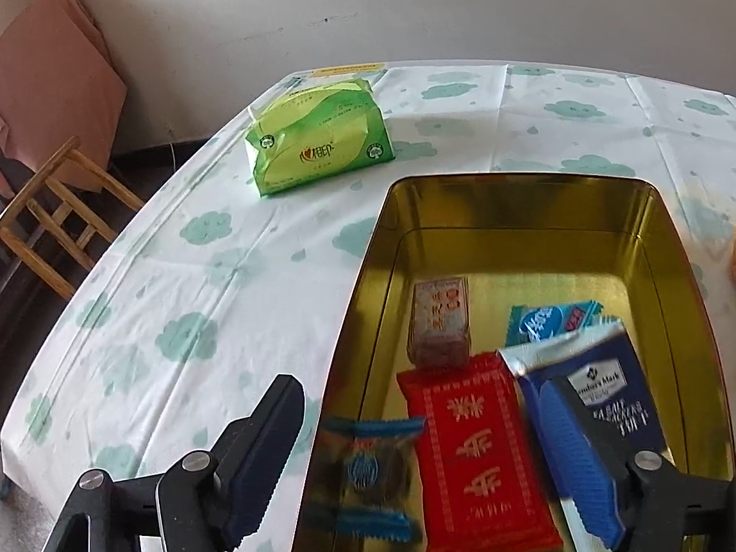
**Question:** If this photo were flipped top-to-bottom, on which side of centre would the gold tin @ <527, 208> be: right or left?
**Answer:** right

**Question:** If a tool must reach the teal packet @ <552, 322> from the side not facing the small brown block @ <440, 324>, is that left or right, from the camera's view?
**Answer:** right

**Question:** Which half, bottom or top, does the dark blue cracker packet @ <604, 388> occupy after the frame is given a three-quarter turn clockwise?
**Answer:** top

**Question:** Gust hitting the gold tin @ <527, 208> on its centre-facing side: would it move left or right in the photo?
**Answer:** right

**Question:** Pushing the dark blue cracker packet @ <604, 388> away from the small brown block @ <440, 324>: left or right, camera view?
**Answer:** right

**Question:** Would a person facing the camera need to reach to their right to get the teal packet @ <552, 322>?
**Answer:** no

